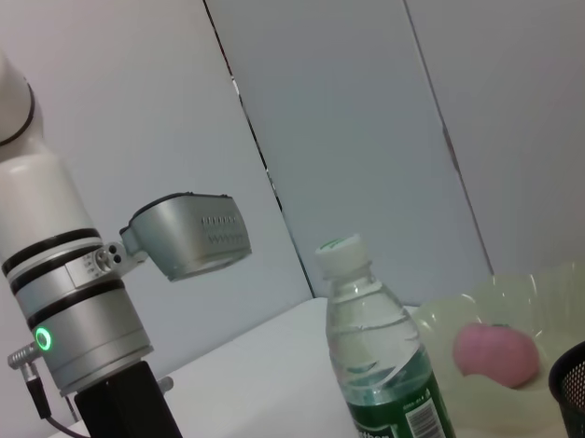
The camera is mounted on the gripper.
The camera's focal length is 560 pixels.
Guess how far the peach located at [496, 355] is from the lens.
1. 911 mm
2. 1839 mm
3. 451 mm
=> 3.
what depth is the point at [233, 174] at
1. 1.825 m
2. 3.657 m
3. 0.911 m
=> 3.
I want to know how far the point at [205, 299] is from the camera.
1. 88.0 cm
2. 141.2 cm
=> 1.
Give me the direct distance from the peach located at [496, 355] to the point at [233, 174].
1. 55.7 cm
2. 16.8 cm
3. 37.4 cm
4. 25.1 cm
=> 1.
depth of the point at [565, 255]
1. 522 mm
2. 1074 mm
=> 1.
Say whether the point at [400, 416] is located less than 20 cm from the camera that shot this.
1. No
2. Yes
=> 1.
